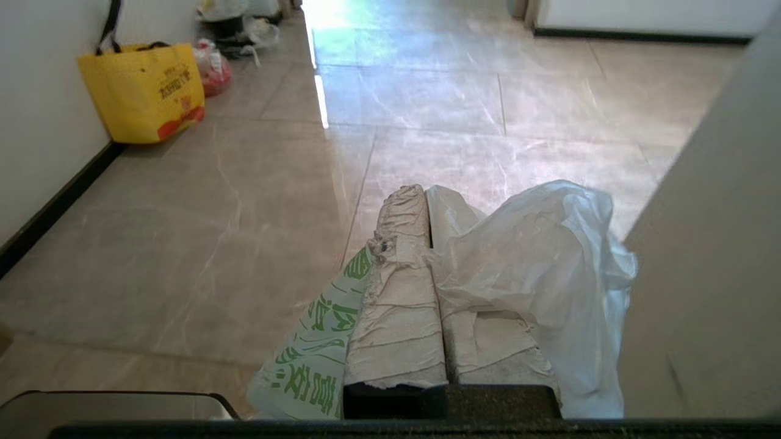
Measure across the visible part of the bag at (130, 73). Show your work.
True size: about 31.5 cm
Edges: (90, 92), (190, 46)
Size in the image = sqrt((190 - 90)^2 + (92 - 46)^2) = 110 px
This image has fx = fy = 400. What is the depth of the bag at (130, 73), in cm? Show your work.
Distance from the camera = focal length * true size / size in the image = 400 * 31.5 / 110 = 114.5 cm
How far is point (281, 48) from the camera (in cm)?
172.0
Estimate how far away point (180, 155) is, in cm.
120.7
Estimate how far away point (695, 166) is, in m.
0.285
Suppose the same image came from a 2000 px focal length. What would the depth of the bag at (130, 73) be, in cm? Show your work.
Distance from the camera = focal length * true size / size in the image = 2000 * 31.5 / 110 = 572.7 cm
